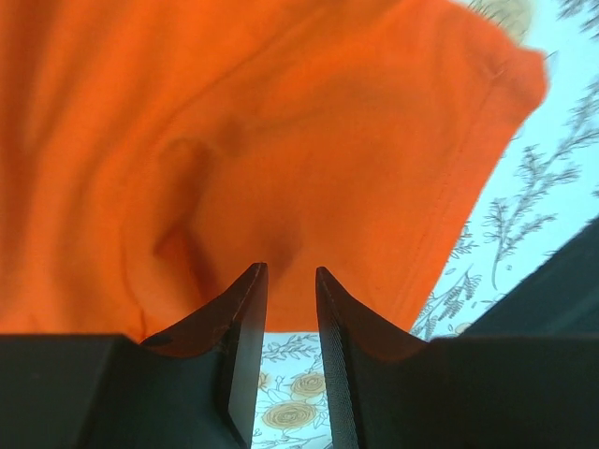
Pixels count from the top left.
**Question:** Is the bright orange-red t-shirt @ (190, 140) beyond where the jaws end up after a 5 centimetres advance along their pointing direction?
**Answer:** No.

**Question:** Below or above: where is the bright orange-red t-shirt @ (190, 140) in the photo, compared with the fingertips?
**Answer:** Above.

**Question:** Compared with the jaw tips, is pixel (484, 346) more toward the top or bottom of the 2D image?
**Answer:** Bottom.

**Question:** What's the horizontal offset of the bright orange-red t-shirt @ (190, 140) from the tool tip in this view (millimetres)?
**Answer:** 36 millimetres to the left.

